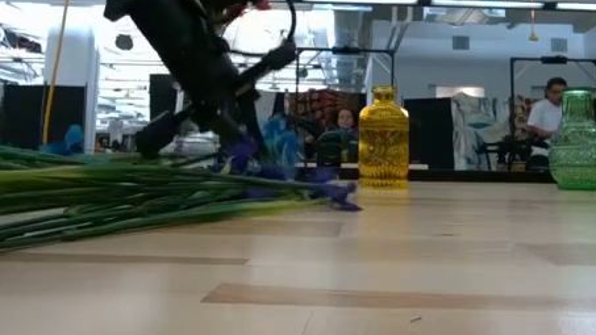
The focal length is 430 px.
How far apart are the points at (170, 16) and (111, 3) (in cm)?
5.4
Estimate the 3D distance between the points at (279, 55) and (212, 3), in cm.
8.9
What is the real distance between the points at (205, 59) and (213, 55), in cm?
0.9
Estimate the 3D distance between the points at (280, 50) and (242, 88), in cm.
6.0
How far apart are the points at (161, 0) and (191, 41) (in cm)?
4.6
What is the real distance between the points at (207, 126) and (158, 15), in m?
0.12
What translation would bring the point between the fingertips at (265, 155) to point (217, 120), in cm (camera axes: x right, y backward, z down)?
-3.8, 4.9, -4.1
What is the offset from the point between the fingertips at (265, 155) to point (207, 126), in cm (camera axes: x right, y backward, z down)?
-4.8, 5.0, -3.4
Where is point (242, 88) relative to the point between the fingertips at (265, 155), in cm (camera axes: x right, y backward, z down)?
-1.8, 2.9, -7.4
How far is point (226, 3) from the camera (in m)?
0.44
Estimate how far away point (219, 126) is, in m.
0.44
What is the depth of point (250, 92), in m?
0.46
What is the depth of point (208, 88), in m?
0.43
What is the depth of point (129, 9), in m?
0.41
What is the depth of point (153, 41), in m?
0.42
